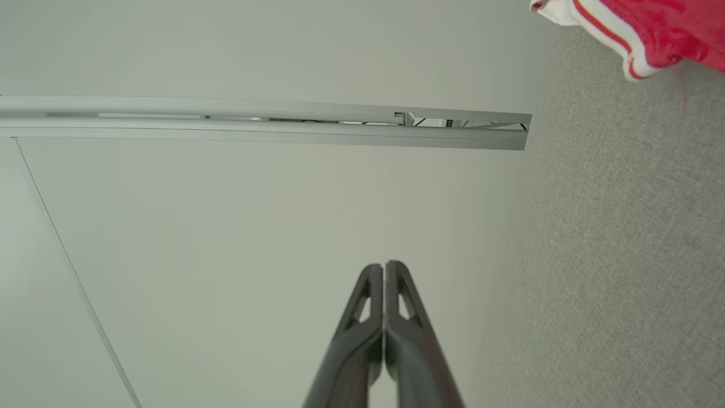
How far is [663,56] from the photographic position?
0.486ft

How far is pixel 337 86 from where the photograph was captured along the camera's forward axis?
0.698 m

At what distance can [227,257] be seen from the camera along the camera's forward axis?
0.847 m

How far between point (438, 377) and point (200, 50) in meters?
0.766

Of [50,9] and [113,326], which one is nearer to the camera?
[50,9]

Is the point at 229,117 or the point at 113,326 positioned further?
the point at 113,326

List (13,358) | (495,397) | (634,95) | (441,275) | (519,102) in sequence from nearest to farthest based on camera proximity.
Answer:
(634,95) < (495,397) < (519,102) < (441,275) < (13,358)

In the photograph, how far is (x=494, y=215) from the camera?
755mm

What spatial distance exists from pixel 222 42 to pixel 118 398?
1045 millimetres

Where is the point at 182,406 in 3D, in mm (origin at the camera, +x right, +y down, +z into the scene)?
(-529, 595, 1037)

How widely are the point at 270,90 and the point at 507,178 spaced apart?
0.485 metres

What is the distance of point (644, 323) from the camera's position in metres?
0.175

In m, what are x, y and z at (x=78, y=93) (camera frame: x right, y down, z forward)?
(-0.547, -0.211, 0.739)

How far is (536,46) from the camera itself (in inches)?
24.86

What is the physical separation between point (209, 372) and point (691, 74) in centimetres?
112.8

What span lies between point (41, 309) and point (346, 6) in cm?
103.1

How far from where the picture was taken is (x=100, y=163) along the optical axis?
0.783 meters

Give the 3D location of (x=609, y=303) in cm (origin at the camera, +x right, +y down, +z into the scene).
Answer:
(14.8, 5.9, 20.6)

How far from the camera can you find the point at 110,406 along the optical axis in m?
1.061

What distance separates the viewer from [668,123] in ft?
0.578

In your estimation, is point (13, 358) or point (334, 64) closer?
point (334, 64)

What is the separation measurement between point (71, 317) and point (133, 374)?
8.76 inches

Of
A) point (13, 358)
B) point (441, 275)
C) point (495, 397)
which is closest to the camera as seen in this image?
point (495, 397)
